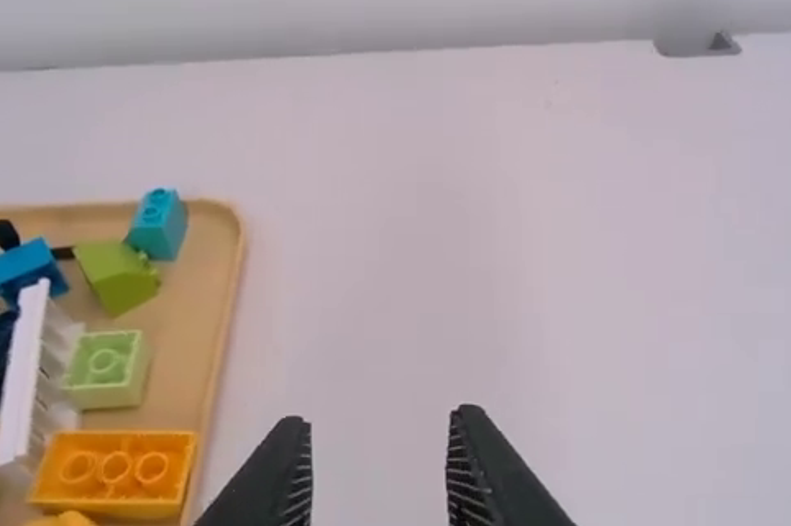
Determine if the end effector, advanced 17 cm along its pointing direction, would still be short of the tan tray at pixel (194,307). Yes.
Is the tan tray at pixel (194,307) further left than the gripper is? Yes.
